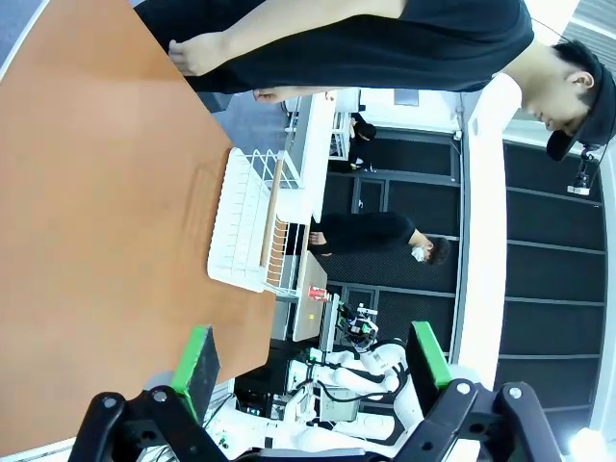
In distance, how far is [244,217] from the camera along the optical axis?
933 millimetres

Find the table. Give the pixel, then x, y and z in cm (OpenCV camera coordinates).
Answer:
(97, 221), at (-27.6, -1.9, 40.2)

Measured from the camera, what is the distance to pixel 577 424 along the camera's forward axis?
8.424ft

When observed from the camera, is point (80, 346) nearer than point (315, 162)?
Yes

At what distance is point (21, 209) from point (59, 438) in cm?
29.3

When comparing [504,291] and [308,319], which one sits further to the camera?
[504,291]

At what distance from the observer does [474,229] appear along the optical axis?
10.637 ft

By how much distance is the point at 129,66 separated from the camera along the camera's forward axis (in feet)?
1.35

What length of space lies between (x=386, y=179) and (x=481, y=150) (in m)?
1.12

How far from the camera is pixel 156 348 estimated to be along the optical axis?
55.5cm

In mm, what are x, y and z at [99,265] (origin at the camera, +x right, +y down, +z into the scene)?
(-281, 39, 412)

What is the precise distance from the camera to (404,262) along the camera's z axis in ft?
11.13

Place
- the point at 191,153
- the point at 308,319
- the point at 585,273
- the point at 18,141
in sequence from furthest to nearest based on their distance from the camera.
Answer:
1. the point at 585,273
2. the point at 308,319
3. the point at 191,153
4. the point at 18,141

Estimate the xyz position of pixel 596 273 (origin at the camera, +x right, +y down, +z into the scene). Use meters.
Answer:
(3.175, 0.414, 2.885)

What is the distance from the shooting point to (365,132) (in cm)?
363.2

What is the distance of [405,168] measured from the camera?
3.65 metres

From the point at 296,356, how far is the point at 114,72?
72.98 inches

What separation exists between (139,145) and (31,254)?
239 mm

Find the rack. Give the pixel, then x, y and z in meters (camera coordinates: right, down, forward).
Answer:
(252, 226), at (-0.159, -0.027, 0.997)
